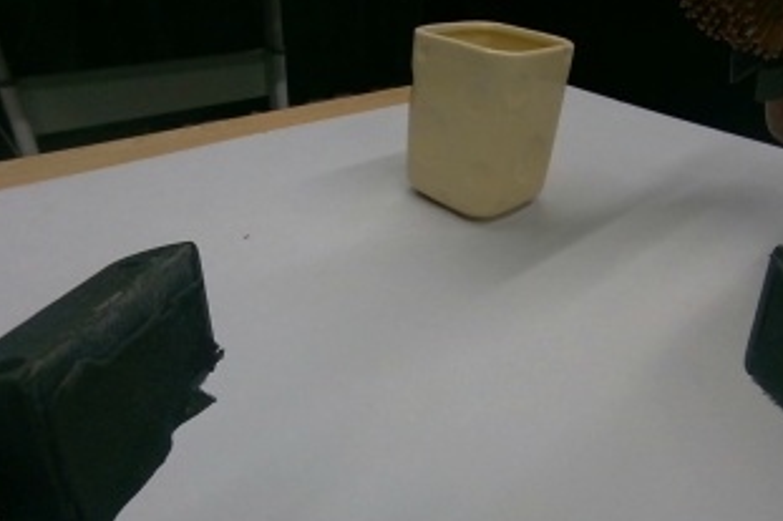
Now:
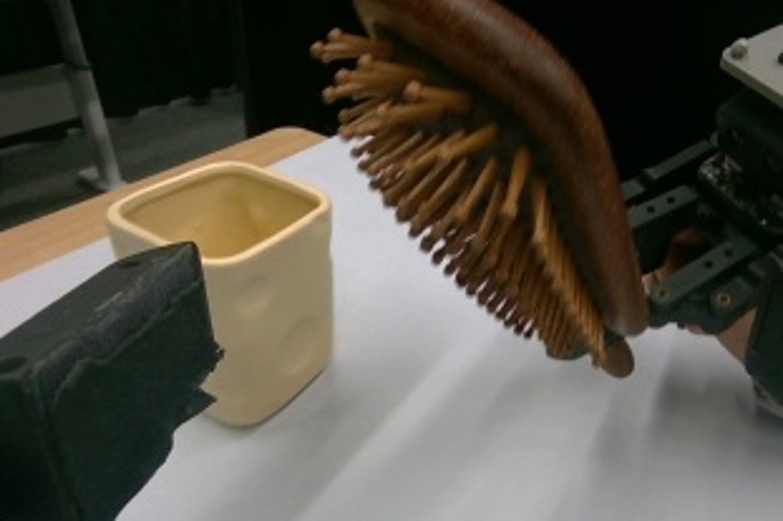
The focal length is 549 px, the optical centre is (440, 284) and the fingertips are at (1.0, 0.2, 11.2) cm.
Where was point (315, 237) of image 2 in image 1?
[563, 64]
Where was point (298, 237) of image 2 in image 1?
[554, 56]
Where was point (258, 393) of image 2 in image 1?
[492, 190]
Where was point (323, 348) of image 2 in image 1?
[541, 174]
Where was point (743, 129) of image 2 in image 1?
out of view
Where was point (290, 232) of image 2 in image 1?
[550, 49]
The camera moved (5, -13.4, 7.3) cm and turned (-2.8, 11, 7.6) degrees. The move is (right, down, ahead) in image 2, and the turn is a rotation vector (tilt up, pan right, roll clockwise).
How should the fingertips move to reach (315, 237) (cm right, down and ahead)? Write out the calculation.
Same point in image 1: (563, 64)
Lens distortion: small
Corrected for the turn = (563, 64) rotated by (2.8, -11, -7.6) degrees = (426, 29)
Shift in y = 29 − 237 = -208 px
Pixels from centre = 29 − 284 = -255 px
Depth = (focal length × move down − pixels from centre × move ahead) / shift = (549 × (-13.4) − (-255) × 7.3) / (-208) = (-7356.6 − (-1861.5)) / (-208) = -5495.1 / (-208) = 26.4 cm
Right of the camera = (x − centre x) × depth / focal length = (315 − 440) × 26.4 / 549 = -6.0 cm
Down from the camera = (y − centre y) × depth / focal length = (237 − 284) × 26.4 / 549 = -2.3 cm
Offset = (right, down, depth) − fingertips = (-6.0, -2.3, 26.4) − (1.0, 0.2, 11.2) = (-7.0, -2.5, 15.2) cm
Between the fingers? no
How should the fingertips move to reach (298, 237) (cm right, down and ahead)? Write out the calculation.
Same point in image 1: (554, 56)
Lens distortion: small
Corrected for the turn = (554, 56) rotated by (2.8, -11, -7.6) degrees = (416, 22)
Shift in y = 22 − 237 = -215 px
Pixels from centre = 22 − 284 = -262 px
Depth = (focal length × move down − pixels from centre × move ahead) / shift = (549 × (-13.4) − (-262) × 7.3) / (-215) = (-7356.6 − (-1912.6)) / (-215) = -5444 / (-215) = 25.3 cm
Right of the camera = (x − centre x) × depth / focal length = (298 − 440) × 25.3 / 549 = -6.5 cm
Down from the camera = (y − centre y) × depth / focal length = (237 − 284) × 25.3 / 549 = -2.2 cm
Offset = (right, down, depth) − fingertips = (-6.5, -2.2, 25.3) − (1.0, 0.2, 11.2) = (-7.5, -2.4, 14.1) cm
Between the fingers? no
